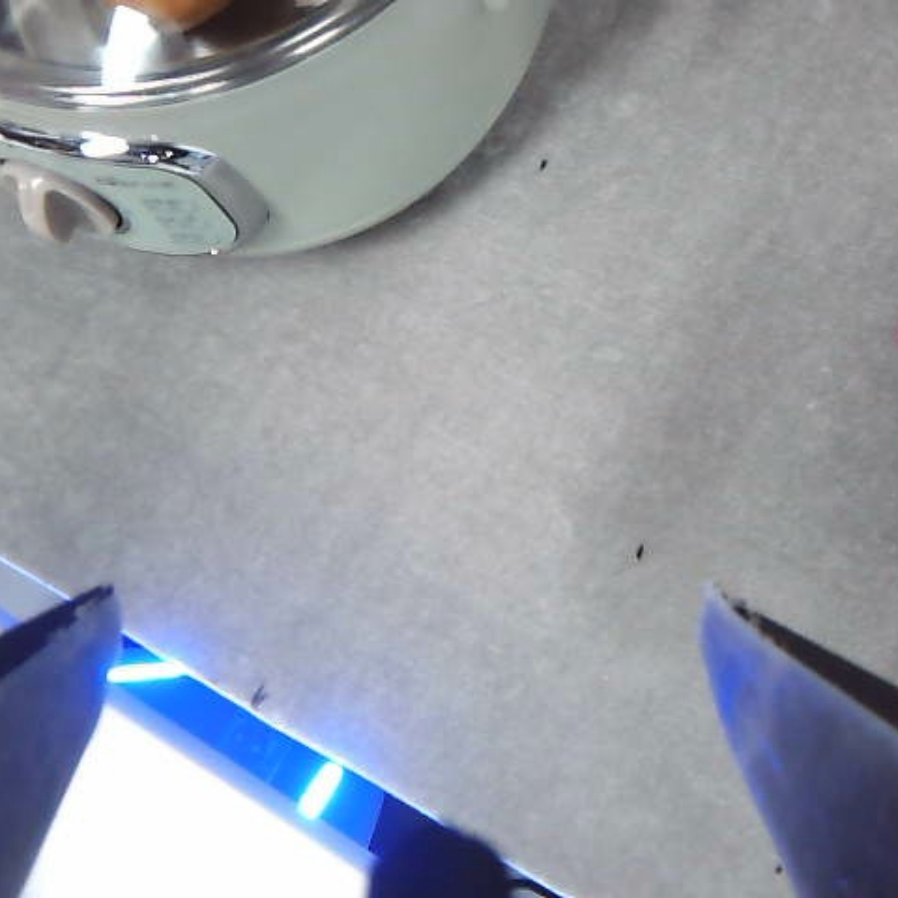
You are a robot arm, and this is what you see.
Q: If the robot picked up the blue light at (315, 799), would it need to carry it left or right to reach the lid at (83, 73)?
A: Left.
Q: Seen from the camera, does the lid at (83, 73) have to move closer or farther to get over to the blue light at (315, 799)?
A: Closer.
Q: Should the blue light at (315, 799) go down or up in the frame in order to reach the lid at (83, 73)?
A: Up.
